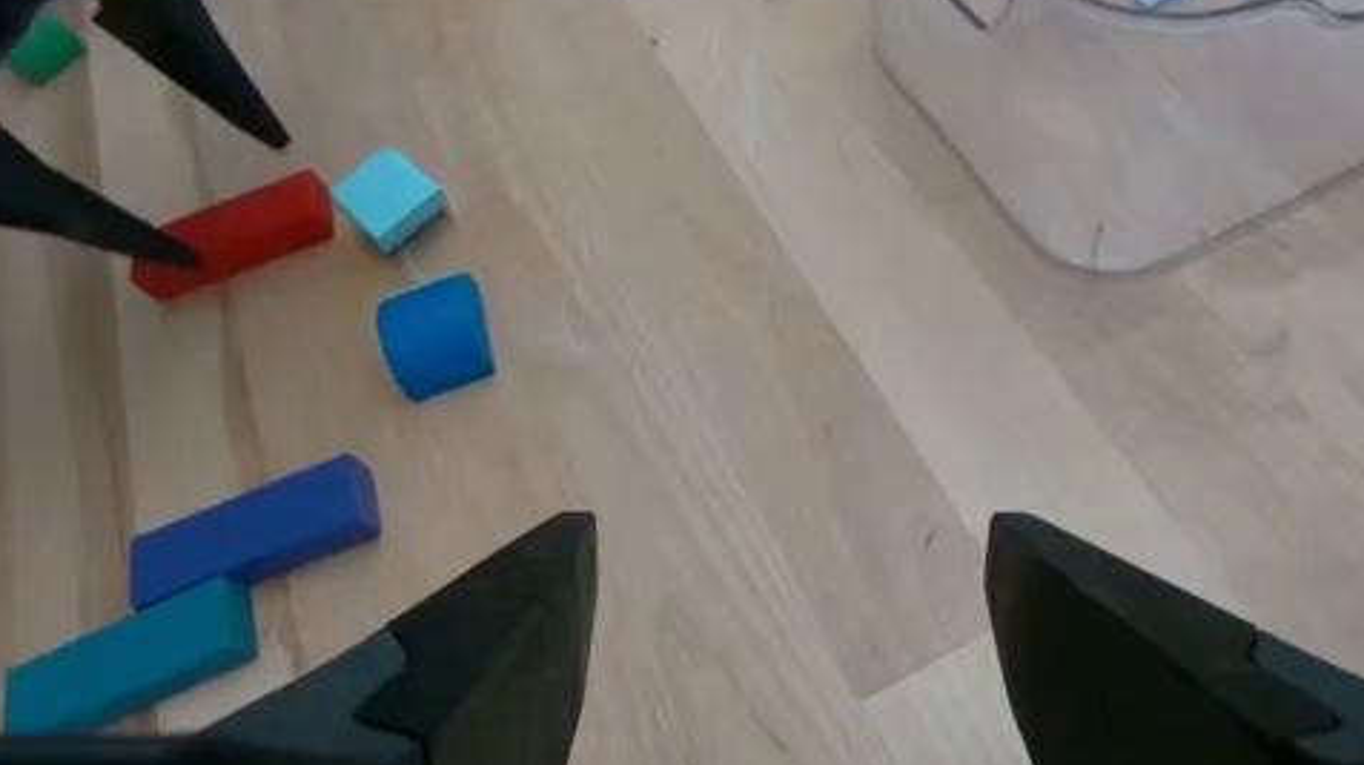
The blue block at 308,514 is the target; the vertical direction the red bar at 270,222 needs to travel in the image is down.
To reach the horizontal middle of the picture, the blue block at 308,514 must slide right.
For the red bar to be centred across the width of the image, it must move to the right.
